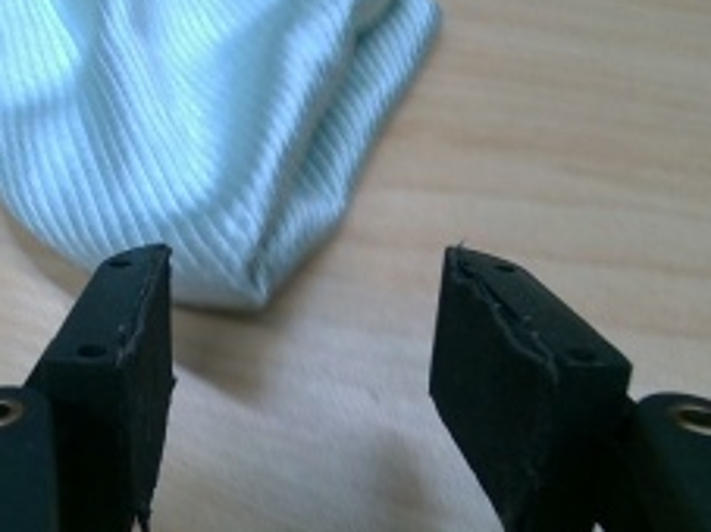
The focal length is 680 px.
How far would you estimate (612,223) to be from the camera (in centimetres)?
15.9

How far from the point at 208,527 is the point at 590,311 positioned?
0.086 m

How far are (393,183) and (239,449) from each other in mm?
71

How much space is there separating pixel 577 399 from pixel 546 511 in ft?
0.044

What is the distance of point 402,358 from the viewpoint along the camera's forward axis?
0.442 feet

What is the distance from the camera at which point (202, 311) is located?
0.444ft

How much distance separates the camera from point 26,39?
0.523 ft

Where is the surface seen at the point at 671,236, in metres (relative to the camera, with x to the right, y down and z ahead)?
(0.067, -0.006, 0.158)

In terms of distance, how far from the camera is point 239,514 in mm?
114

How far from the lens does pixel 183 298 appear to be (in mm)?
130

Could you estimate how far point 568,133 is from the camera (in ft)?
0.570

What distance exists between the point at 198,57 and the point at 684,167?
4.53 inches

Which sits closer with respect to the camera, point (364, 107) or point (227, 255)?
point (227, 255)

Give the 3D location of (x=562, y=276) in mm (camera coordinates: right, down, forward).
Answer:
(42, 2, 149)

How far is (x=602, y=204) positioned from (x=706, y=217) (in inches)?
0.86

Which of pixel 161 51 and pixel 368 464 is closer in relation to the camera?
pixel 368 464

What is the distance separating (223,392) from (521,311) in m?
0.066

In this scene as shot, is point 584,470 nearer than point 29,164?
Yes

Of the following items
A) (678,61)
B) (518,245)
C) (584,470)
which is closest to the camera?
(584,470)

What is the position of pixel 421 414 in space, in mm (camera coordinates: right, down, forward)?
(12, 27, 128)

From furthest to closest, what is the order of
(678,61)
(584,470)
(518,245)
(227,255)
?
(678,61) → (518,245) → (227,255) → (584,470)

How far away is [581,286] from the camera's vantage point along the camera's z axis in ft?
0.487

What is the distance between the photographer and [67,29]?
162 millimetres
